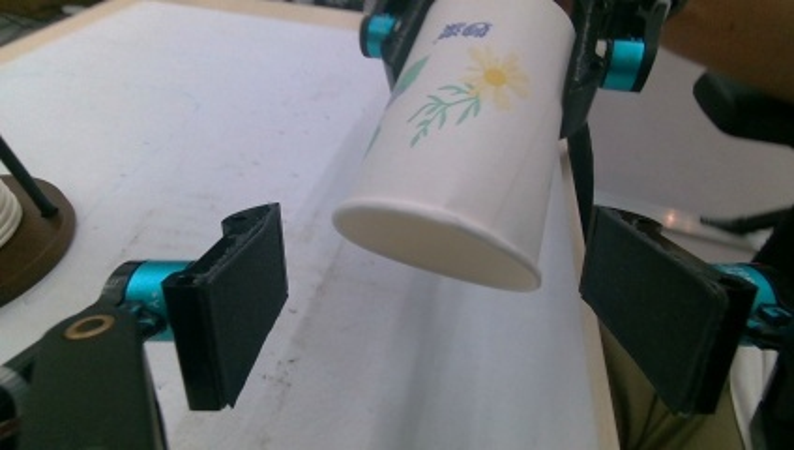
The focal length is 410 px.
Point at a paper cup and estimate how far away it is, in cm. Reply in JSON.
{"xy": [442, 209], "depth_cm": 9.4}
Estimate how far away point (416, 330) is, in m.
0.21
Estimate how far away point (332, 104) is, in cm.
36.4
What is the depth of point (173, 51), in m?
0.41
